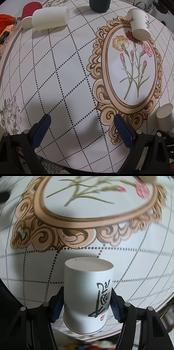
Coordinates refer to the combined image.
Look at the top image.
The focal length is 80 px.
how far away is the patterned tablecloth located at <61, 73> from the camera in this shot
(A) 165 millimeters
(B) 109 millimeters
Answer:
A
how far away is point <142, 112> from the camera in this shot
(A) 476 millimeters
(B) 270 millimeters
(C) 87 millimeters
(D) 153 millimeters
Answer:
D
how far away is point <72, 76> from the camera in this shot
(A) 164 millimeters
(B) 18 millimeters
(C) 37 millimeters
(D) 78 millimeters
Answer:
A
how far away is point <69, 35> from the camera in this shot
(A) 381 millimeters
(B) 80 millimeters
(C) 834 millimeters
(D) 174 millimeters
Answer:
D
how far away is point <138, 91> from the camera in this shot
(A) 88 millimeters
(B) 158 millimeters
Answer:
B
